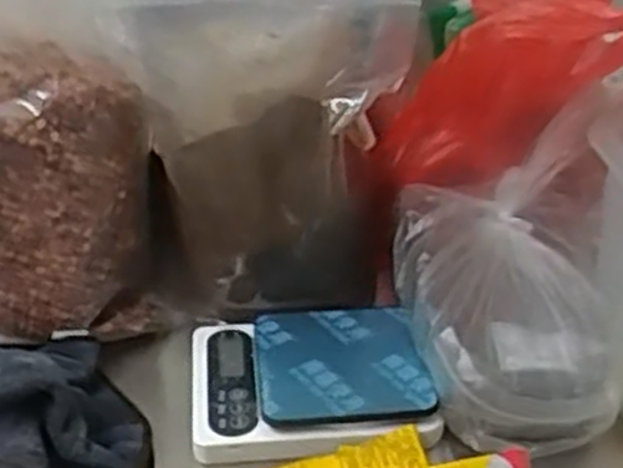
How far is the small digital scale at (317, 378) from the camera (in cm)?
69.7
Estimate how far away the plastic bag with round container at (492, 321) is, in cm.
69.6
